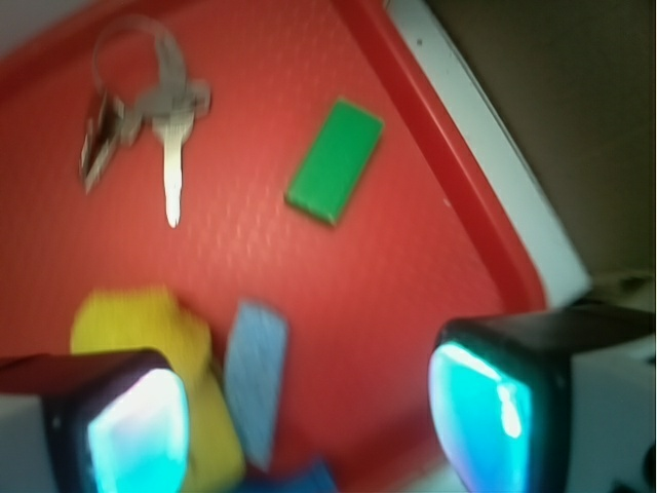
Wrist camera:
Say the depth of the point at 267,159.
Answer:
21.3 centimeters
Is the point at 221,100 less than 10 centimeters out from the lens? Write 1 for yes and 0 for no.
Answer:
0
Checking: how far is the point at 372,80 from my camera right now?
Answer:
22.2 centimeters
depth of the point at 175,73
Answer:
21.4 centimeters
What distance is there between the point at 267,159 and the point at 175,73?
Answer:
8.5 centimeters
